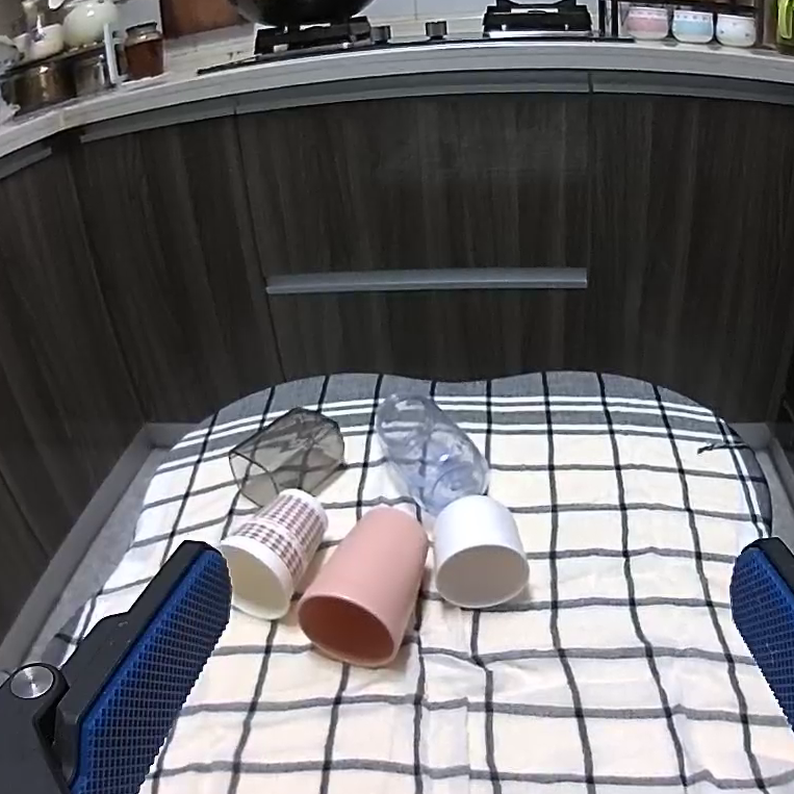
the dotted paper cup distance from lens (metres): 0.441
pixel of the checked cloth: (x=523, y=776)
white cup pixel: (x=479, y=553)
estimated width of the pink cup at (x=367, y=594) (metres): 0.073
